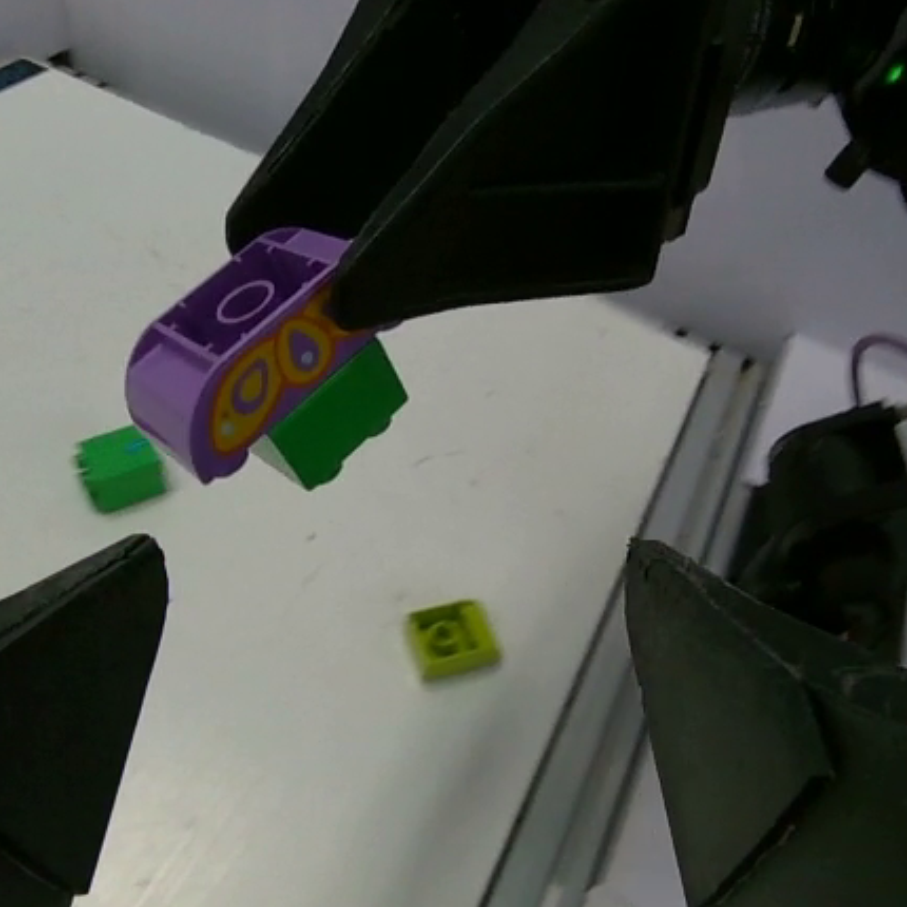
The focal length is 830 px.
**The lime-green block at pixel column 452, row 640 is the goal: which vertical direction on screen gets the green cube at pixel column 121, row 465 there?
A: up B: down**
B

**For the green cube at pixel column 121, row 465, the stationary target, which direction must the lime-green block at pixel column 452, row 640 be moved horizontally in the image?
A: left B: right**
A

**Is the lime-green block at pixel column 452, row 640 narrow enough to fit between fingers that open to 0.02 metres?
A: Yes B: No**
B

